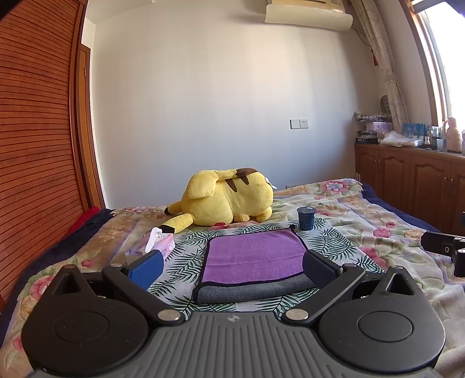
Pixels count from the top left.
Q: If this photo were rotated a quarter turn counterclockwise, would the yellow plush toy end up below or above the dark blue cup?
A: Below
Q: Which word wrongly describes where the yellow plush toy is relative to the dark blue cup, left or right?
A: Right
Q: To centre the palm-leaf print cloth at column 325, row 244 in the shot, which way should the camera pan, left or right?
A: Right
